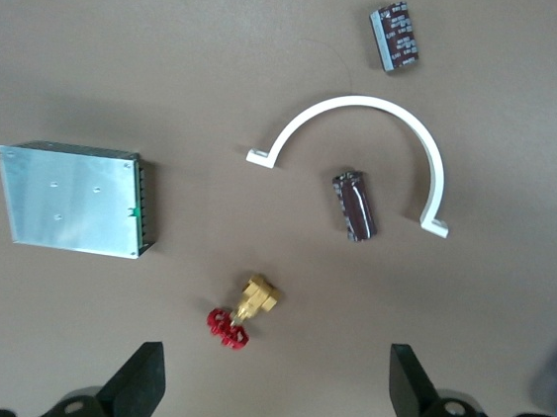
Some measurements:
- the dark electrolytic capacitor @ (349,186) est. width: 1 in
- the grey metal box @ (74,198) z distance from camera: 14 in
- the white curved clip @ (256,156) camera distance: 14 in
